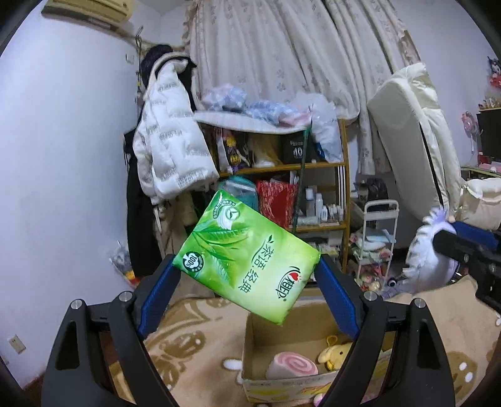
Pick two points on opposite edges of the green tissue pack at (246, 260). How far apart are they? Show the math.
Real size: about 5.0 cm
Edge pixels: (223, 298), (272, 221)
Size in the image = sqrt((272 - 223)^2 + (298 - 221)^2) = 91 px
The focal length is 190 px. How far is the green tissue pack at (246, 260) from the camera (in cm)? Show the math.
Distance from the camera = focal length * real size / size in the image = 190 * 5.0 / 91 = 10.4 cm
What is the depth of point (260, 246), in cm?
10.1
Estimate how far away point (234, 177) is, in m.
0.97
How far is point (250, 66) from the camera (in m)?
1.05
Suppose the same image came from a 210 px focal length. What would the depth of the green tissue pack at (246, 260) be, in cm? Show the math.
Distance from the camera = focal length * real size / size in the image = 210 * 5.0 / 91 = 11.5 cm
